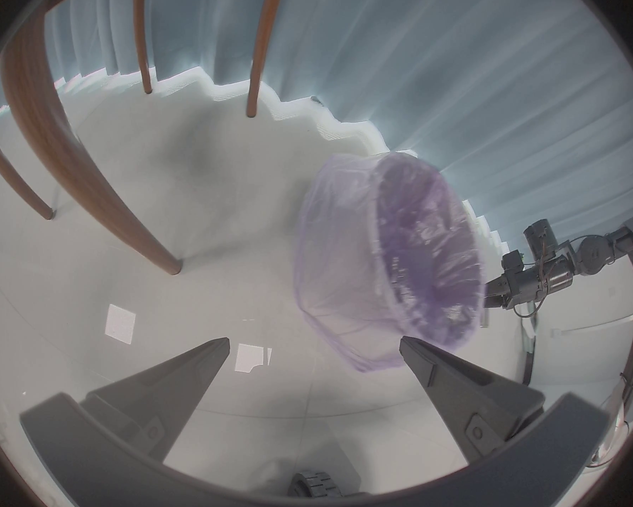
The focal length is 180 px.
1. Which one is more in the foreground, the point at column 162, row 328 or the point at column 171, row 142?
The point at column 162, row 328.
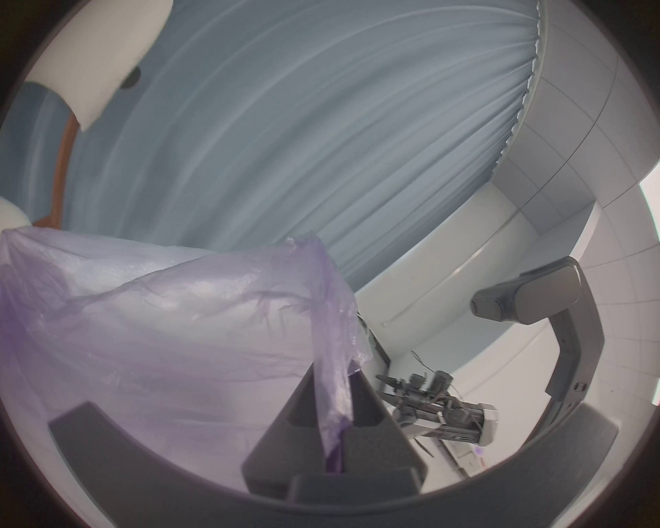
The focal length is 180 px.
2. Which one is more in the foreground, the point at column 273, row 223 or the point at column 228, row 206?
The point at column 228, row 206.
